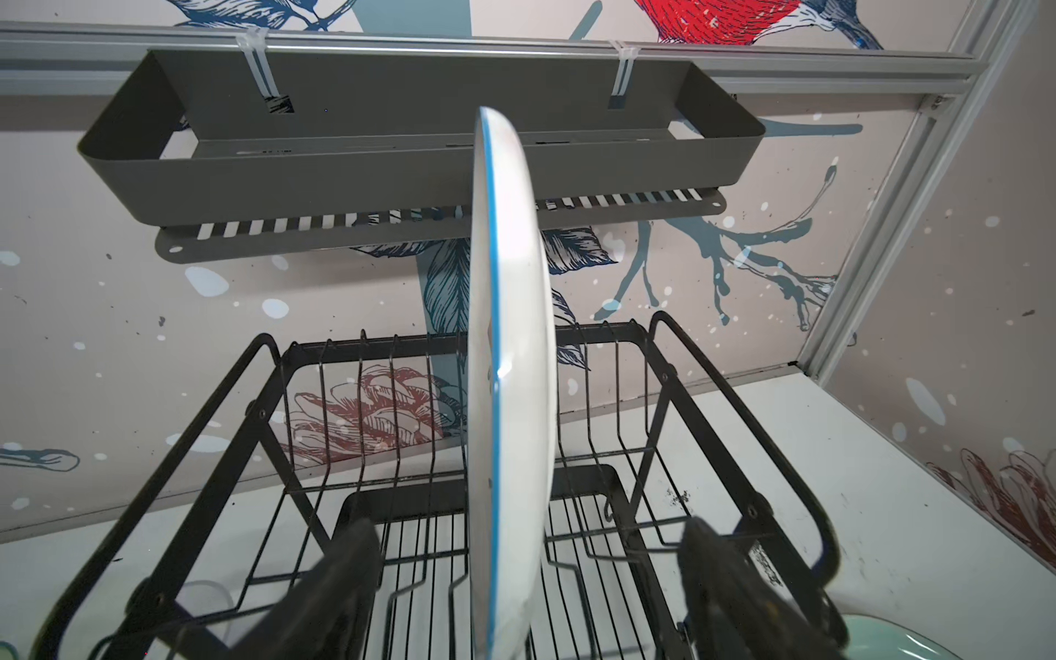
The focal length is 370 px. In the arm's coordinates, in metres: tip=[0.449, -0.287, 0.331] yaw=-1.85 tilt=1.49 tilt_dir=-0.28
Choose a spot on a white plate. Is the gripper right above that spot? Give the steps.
White plate: pixel (511, 367)
Where the gripper would land: (522, 536)
Offset right in the picture ≈ -0.003 m
Offset up in the picture ≈ 0.006 m
Picture right, in the arm's axes = (cos(yaw), sin(yaw)) = (cos(-1.85), sin(-1.85)) = (-0.276, -0.961)
Picture up, in the arm's axes = (-sin(yaw), cos(yaw)) = (0.961, -0.276)
Move = offset right × picture right + offset up × picture up = -0.003 × (-0.276, -0.961) + 0.006 × (0.961, -0.276) = (0.007, 0.001) m
New position = tip + move = (0.449, -0.287) + (0.007, 0.001) = (0.456, -0.286) m
Distance to move = √(0.007² + 0.001²) = 0.007 m
Lined up (within 0.02 m)? 0.007 < 0.02, so yes
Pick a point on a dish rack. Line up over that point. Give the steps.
Dish rack: pixel (617, 491)
Where the gripper would land: (522, 536)
Offset right in the picture ≈ 0.107 m
Offset up in the picture ≈ 0.190 m
Picture right, in the arm's axes = (cos(yaw), sin(yaw)) = (cos(-1.85), sin(-1.85)) = (-0.276, -0.961)
Picture up, in the arm's axes = (-sin(yaw), cos(yaw)) = (0.961, -0.276)
Move = offset right × picture right + offset up × picture up = 0.107 × (-0.276, -0.961) + 0.190 × (0.961, -0.276) = (0.153, -0.155) m
New position = tip + move = (0.449, -0.287) + (0.153, -0.155) = (0.602, -0.442) m
Distance to move = √(0.153² + (-0.155)²) = 0.218 m
Lined up already (within 0.02 m)? 0.218 ≥ 0.02, so no
